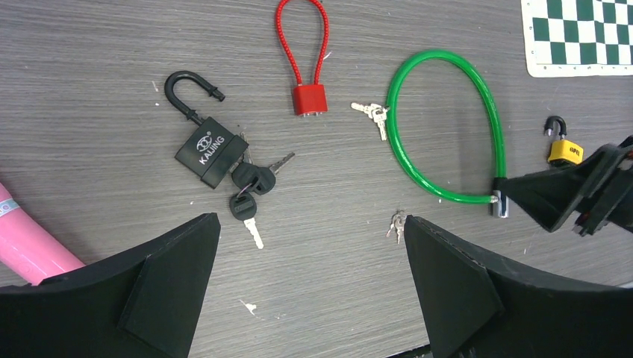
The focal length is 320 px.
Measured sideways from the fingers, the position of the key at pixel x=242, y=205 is 7.3 cm left.
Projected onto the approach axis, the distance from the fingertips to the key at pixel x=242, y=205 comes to 11.5 cm.
